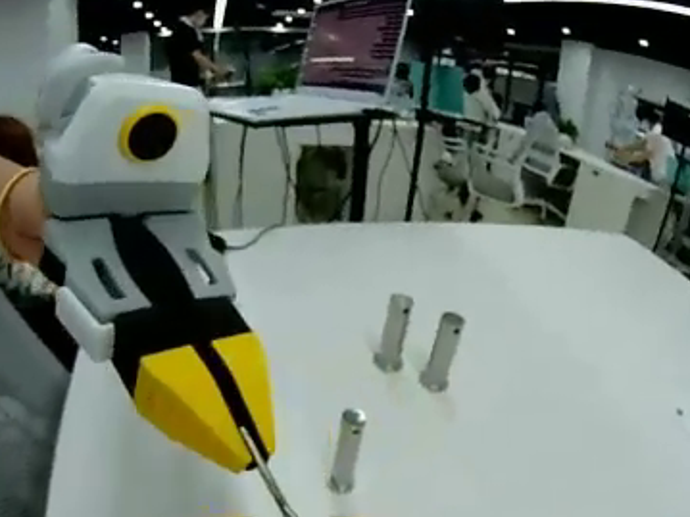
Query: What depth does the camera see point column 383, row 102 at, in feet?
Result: 2.2 feet
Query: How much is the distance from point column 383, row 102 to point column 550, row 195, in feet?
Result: 11.4 feet
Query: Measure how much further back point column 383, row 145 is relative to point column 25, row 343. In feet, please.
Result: 6.1 feet
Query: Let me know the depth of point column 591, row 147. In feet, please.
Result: 16.4 feet
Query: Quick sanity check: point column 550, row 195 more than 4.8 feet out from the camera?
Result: yes
